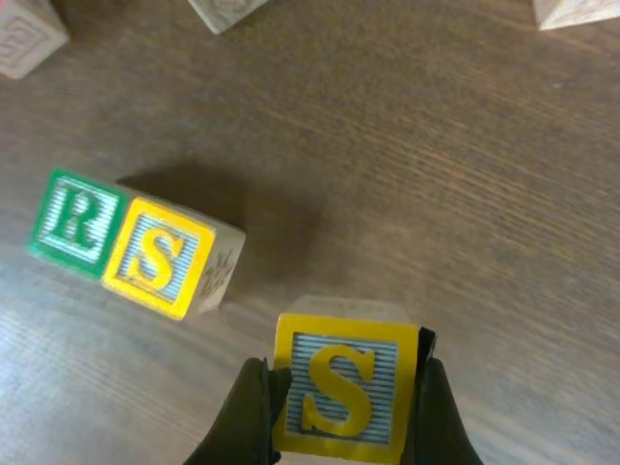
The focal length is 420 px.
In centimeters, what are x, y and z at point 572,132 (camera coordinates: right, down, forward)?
(9.2, -3.5, 14.4)

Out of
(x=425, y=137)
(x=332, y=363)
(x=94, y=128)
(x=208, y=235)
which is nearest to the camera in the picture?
(x=332, y=363)

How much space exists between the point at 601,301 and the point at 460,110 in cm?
8.2

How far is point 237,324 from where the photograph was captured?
0.525 ft

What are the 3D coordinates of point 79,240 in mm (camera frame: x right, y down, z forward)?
(-75, 3, 137)

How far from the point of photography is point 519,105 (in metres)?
0.147

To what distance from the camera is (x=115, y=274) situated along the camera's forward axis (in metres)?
0.135

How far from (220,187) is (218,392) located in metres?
0.078

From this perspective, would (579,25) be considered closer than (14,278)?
Yes

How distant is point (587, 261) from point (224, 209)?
13.2cm

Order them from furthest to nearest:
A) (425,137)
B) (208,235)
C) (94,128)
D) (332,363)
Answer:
(94,128) → (425,137) → (208,235) → (332,363)

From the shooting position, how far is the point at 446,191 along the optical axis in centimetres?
15.0

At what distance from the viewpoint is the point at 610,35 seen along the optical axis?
14.3 cm

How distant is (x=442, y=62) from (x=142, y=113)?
0.386 feet

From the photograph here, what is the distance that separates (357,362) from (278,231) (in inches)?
3.22

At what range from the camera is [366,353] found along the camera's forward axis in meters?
0.084

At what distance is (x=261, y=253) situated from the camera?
0.159m

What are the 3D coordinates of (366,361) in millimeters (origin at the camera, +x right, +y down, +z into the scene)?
(11, 26, 84)

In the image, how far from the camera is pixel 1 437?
17.4 centimetres

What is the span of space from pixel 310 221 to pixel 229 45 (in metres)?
0.077

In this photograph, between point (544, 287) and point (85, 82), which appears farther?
point (85, 82)

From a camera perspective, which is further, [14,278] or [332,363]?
[14,278]

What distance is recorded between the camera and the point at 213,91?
0.540 ft
